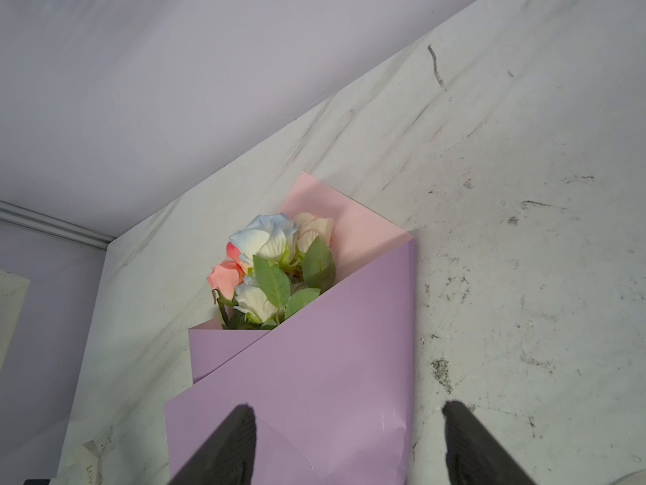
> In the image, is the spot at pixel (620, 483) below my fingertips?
Yes.
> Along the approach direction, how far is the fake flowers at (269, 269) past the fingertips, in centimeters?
19.6 cm in the pointing direction.
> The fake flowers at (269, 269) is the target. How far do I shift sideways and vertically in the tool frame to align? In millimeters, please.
The sideways and vertical offset from the gripper's axis to the fake flowers at (269, 269) is 73 mm left and 61 mm down.
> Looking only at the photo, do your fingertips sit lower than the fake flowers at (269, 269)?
Yes.
